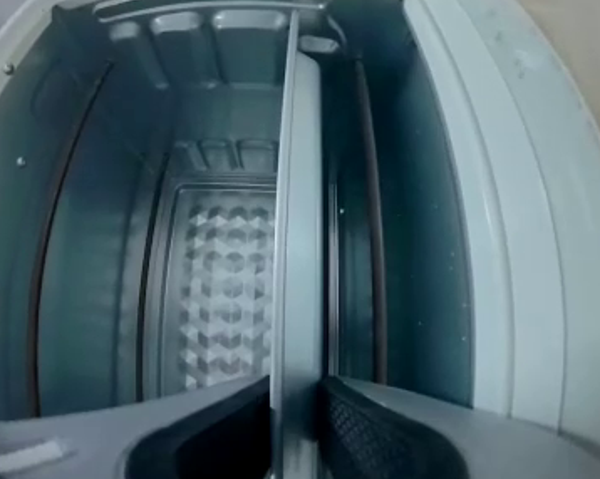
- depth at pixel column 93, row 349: 6.6 inches.
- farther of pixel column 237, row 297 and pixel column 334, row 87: Pixel column 237, row 297.
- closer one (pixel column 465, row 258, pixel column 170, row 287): Pixel column 465, row 258.
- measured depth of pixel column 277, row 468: 3.2 inches.
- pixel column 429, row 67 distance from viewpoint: 3.5 inches.
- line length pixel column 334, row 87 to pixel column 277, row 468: 8.7 inches.
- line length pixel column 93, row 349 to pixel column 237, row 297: 6.2 inches.
